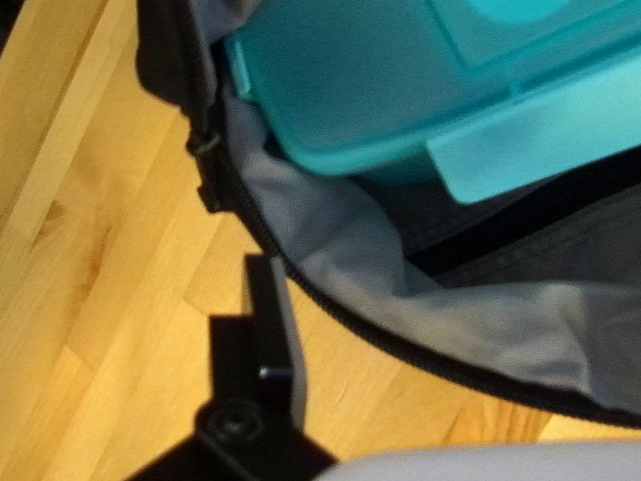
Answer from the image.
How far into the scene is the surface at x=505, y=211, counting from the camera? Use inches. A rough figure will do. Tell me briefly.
Around 11 inches.
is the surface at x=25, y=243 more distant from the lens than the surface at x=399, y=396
yes
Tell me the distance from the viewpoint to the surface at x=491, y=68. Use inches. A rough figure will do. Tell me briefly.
Its depth is about 9 inches.
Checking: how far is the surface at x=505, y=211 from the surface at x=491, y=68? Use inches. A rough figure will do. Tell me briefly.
I get 3 inches.
